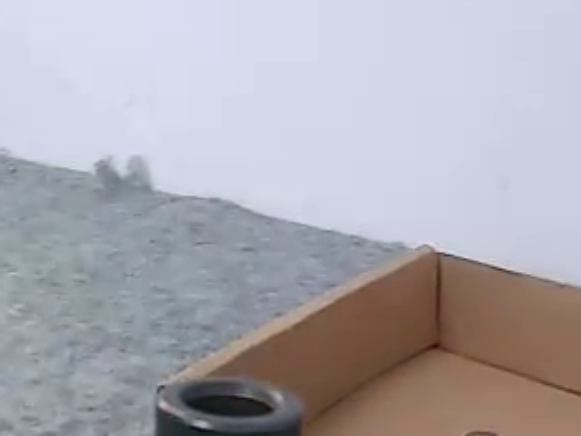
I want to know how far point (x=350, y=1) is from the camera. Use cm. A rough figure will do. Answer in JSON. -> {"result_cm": 45}
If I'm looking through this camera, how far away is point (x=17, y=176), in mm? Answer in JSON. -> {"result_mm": 539}
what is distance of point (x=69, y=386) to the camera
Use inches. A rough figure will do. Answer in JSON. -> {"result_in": 12}
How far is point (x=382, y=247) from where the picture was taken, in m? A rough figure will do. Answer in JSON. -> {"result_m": 0.46}
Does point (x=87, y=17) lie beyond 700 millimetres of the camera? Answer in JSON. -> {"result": false}
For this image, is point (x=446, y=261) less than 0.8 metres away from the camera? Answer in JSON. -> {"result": true}
